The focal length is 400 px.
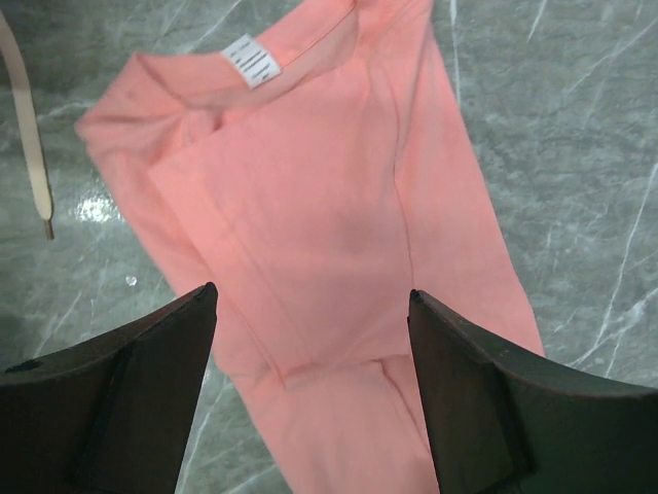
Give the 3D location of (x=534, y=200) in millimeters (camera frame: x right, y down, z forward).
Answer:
(167, -40, 323)

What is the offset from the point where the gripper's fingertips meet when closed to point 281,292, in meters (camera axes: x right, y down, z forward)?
(-0.027, 0.013, 0.140)

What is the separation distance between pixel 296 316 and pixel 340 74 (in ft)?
0.59

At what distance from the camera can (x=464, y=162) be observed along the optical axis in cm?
31.1

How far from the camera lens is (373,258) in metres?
0.30

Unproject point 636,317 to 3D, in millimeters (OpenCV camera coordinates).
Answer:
(267, 59, 344)

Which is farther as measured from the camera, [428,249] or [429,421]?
[428,249]

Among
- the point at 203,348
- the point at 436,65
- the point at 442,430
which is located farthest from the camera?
the point at 436,65

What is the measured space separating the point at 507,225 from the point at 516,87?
10.9 cm

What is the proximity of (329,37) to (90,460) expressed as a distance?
29.4cm

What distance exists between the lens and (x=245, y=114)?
0.934ft

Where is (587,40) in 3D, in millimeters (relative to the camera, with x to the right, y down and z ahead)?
(211, -170, 323)

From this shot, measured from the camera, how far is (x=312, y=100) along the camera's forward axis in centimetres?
29.1

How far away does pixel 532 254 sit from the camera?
32.5 cm

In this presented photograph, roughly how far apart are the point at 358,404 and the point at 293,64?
0.839 feet

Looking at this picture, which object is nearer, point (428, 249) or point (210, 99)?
point (210, 99)

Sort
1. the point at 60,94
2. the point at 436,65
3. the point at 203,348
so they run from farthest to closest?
the point at 436,65
the point at 60,94
the point at 203,348

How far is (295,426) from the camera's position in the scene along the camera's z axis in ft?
0.99

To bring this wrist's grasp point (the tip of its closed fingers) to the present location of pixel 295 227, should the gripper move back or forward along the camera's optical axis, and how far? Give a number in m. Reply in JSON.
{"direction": "forward", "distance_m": 0.143}

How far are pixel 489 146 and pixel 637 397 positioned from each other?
12.02 inches

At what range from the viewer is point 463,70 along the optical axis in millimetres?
308

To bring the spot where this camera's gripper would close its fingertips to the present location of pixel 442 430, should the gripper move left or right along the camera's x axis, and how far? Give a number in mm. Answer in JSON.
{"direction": "right", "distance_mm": 36}

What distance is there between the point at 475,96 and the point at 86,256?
0.31 meters

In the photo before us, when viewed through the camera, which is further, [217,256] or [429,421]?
[217,256]

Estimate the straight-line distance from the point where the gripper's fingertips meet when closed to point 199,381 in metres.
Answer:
0.05

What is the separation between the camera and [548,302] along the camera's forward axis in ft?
1.08

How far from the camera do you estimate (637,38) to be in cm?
33.0
